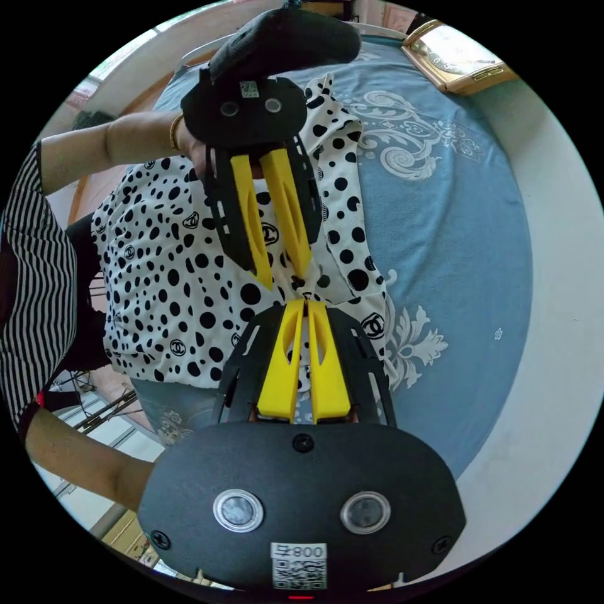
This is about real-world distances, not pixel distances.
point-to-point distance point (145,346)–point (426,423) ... 21 in
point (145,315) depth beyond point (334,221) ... 2 in
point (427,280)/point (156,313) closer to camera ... point (427,280)
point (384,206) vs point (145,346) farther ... point (145,346)
